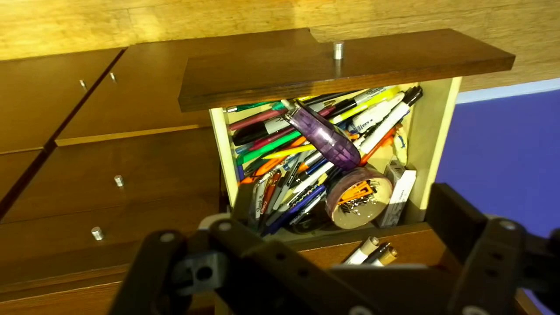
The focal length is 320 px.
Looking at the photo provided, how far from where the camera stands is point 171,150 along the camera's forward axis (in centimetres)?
64.4

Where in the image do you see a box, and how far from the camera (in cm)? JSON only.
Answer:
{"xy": [399, 198], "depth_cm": 52.3}

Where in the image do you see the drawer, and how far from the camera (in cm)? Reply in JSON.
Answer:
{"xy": [438, 120], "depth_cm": 42.8}

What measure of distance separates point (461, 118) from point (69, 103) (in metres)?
1.72

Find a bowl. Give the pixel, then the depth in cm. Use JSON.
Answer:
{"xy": [381, 199], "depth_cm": 52.4}

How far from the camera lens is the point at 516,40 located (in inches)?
61.50

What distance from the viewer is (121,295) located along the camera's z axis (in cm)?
8.3

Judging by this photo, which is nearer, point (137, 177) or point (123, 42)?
point (137, 177)

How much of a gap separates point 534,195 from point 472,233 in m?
1.43

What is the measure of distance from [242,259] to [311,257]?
0.38m

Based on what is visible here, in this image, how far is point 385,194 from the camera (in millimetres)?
517

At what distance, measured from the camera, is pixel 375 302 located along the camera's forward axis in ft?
0.26

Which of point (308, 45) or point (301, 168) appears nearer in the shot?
point (308, 45)

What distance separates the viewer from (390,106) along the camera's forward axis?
450mm

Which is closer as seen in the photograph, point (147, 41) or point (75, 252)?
point (75, 252)

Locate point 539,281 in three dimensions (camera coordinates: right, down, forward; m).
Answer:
(0.091, 0.043, 0.113)

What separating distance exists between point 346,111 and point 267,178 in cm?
15.4

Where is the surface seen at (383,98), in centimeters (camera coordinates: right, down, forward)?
(14.3, -8.6, 45.0)

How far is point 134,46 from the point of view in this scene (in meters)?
1.28

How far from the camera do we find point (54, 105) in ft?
2.83
